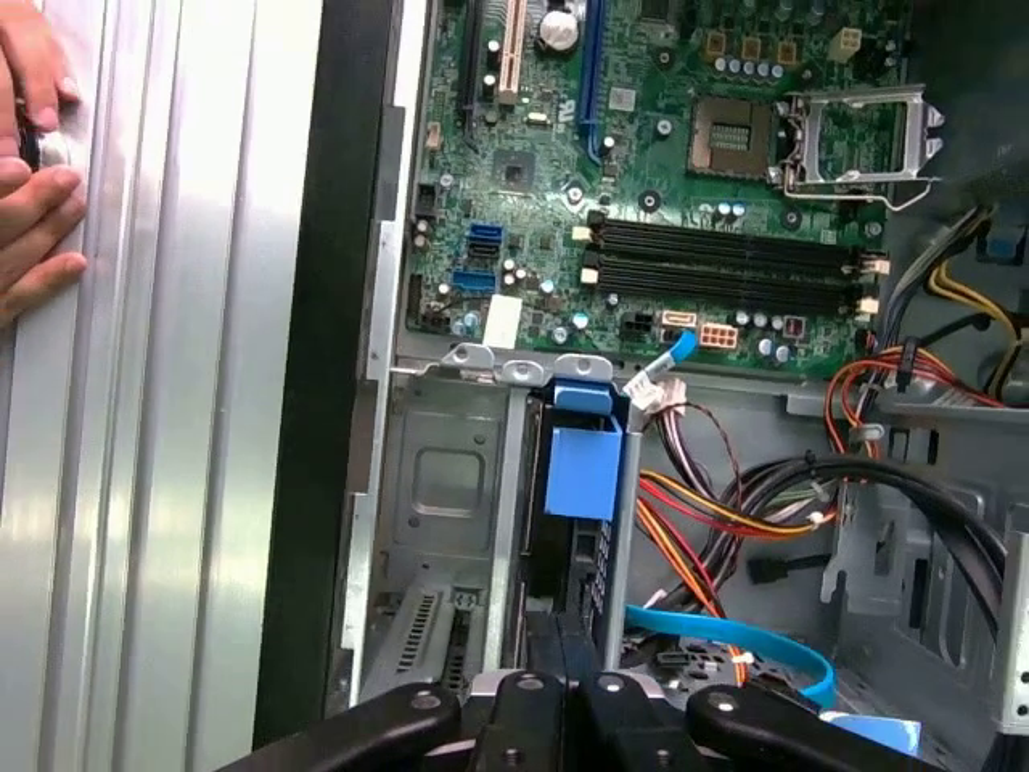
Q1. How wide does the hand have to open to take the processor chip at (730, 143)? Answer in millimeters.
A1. about 40 millimeters

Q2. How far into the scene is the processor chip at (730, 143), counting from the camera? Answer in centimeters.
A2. about 32.8 centimeters

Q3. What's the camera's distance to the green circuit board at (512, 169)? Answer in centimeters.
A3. about 32.6 centimeters

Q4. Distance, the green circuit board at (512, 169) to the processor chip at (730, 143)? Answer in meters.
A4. about 0.115 meters

